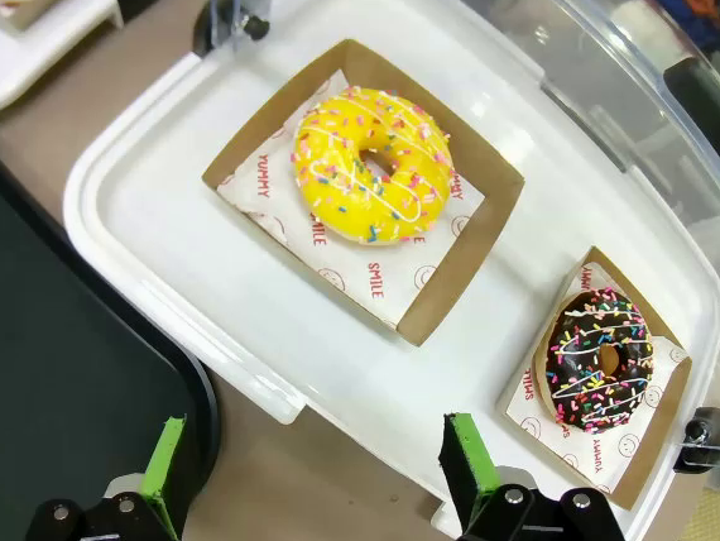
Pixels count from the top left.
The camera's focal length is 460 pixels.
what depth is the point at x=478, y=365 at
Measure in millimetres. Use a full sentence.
In camera coordinates, the point at x=478, y=365 has a depth of 269 millimetres.
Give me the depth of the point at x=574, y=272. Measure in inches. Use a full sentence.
The range from the camera to the point at x=574, y=272 is 11 inches.
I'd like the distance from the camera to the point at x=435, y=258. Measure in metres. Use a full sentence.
The point at x=435, y=258 has a depth from the camera of 0.27 metres.
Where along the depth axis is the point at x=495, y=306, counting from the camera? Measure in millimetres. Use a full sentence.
The distance between the lens and the point at x=495, y=306 is 280 millimetres.
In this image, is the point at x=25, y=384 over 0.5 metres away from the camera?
no
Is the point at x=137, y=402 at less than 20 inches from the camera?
yes
